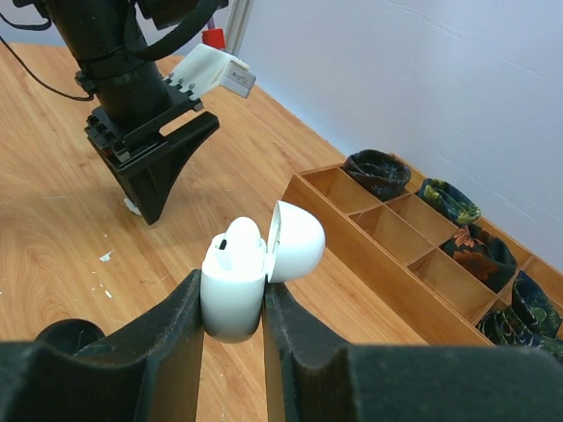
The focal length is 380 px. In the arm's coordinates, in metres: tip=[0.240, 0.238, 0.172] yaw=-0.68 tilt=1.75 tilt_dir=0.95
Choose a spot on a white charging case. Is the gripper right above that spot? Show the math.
White charging case: pixel (235, 275)
Where the gripper would land: (234, 279)
Gap right in the image ~ -0.006 m
Gap up in the image ~ -0.020 m
Image right, in the arm's axes = (cos(yaw), sin(yaw)) = (cos(-0.68), sin(-0.68)) = (0.778, -0.629)
Image up, in the arm's axes = (-sin(yaw), cos(yaw)) = (0.629, 0.778)
Move = gap right * image right + gap up * image up = -0.006 * (0.778, -0.629) + (-0.020) * (0.629, 0.778) = (-0.017, -0.012) m
New position = tip + move = (0.240, 0.238) + (-0.017, -0.012) = (0.223, 0.226) m
Length of the move = sqrt((-0.017)**2 + (-0.012)**2) = 0.021 m
Lined up (within 0.02 m)? 0.021 >= 0.02, so no
